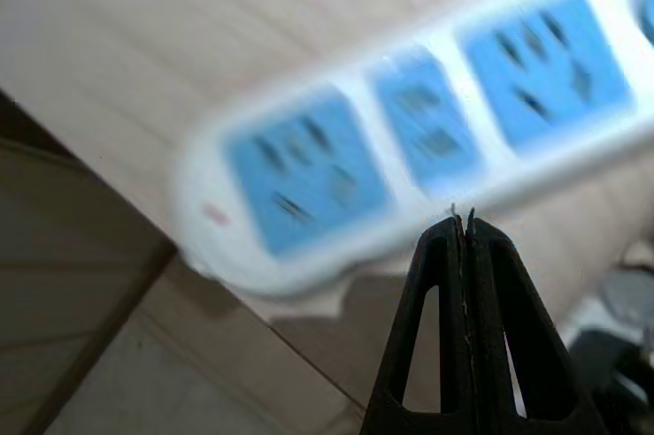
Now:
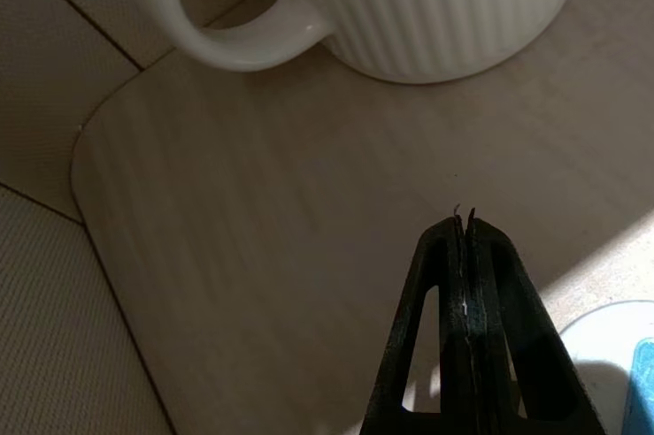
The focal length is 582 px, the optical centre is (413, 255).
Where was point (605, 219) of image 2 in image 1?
out of view
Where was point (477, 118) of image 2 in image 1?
out of view
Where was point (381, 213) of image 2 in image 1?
out of view
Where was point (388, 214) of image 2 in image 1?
out of view
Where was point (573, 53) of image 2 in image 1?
out of view
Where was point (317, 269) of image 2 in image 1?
out of view
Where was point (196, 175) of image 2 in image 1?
out of view
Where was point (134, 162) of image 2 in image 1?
out of view
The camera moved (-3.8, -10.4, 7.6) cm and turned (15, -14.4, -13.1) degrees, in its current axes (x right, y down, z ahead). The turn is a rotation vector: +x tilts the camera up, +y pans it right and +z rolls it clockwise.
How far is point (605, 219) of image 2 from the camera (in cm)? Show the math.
Match in image 1: out of view, so can't triangulate
Depth by eye ≈ 17.8 cm
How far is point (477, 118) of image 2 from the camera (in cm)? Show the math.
Match in image 1: out of view, so can't triangulate
Depth by eye ≈ 19.7 cm
